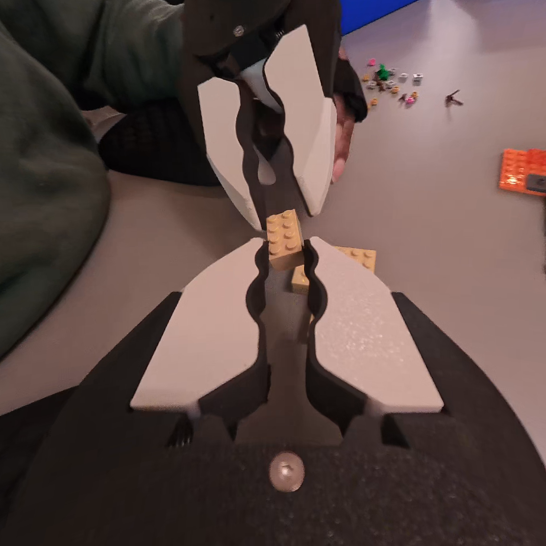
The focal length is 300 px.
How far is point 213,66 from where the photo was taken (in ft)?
0.56

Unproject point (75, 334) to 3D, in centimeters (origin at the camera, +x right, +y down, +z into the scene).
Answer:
(-12.7, 3.9, 20.4)

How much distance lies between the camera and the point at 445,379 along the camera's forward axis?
6.8 centimetres

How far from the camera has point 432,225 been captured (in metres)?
0.21

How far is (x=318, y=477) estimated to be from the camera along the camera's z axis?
1.97 inches

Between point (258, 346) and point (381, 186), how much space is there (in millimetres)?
206

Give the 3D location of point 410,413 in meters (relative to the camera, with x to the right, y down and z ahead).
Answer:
(0.029, 0.029, 0.062)

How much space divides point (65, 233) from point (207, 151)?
126 millimetres

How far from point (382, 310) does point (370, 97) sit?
31.9cm

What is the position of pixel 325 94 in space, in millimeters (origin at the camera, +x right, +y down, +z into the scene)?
(26, -86, 138)

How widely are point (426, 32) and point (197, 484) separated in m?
0.55

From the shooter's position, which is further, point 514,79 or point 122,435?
point 514,79

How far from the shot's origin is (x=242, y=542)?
44mm

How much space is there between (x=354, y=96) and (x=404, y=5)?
451mm

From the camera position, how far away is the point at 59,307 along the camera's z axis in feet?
0.71

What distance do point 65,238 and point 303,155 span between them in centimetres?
17.8

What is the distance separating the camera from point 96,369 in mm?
74

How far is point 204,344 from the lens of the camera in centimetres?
7.9

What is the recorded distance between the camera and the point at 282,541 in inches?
1.73
